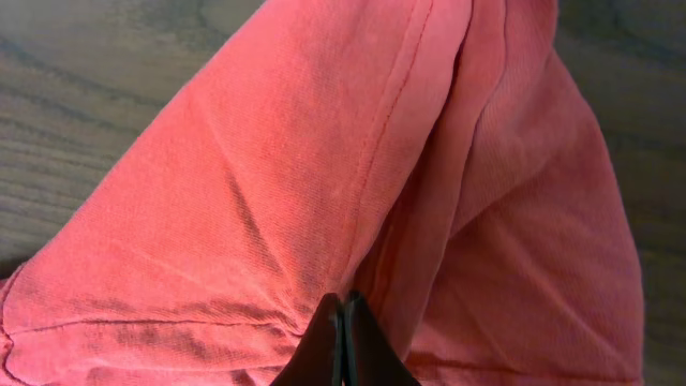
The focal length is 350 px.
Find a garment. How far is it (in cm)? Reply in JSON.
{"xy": [372, 159], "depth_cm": 10.4}
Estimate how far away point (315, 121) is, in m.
0.109
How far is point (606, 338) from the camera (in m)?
0.088
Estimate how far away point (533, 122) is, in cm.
9.5
